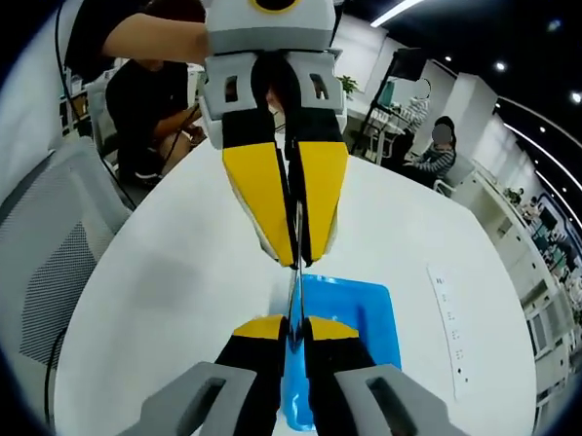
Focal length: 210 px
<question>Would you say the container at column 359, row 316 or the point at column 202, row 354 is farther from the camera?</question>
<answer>the container at column 359, row 316</answer>
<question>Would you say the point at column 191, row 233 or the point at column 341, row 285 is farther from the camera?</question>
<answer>the point at column 191, row 233</answer>
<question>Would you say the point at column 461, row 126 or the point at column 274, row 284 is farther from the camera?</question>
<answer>the point at column 461, row 126</answer>
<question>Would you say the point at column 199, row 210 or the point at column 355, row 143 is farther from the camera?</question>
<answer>the point at column 355, row 143</answer>
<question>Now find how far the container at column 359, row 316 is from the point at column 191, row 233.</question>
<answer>about 27.0cm</answer>
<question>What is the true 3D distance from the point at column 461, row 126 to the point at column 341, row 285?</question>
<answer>about 414.9cm</answer>
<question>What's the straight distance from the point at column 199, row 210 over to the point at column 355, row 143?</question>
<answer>about 194.4cm</answer>
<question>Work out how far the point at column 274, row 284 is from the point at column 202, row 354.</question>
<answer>about 13.1cm</answer>
